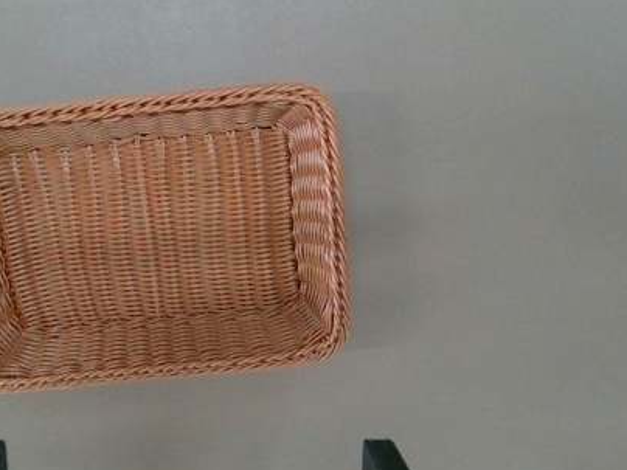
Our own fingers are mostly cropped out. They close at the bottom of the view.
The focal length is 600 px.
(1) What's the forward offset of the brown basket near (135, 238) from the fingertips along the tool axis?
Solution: 40.2 centimeters
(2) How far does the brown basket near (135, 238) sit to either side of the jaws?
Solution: left by 7.4 centimeters
